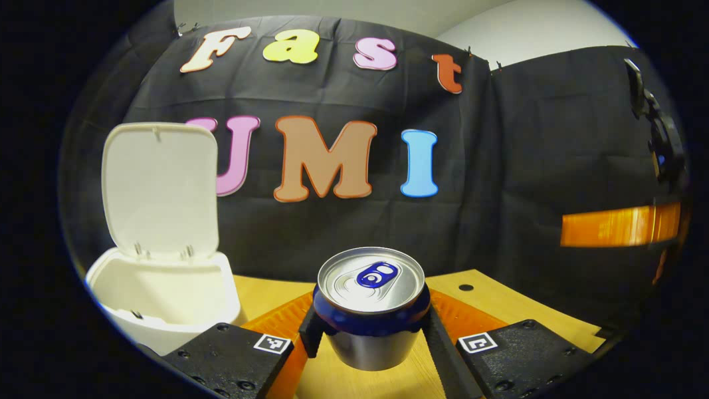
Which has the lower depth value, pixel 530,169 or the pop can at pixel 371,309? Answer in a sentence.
From the camera's viewpoint, the closer of pixel 530,169 and the pop can at pixel 371,309 is the pop can at pixel 371,309.

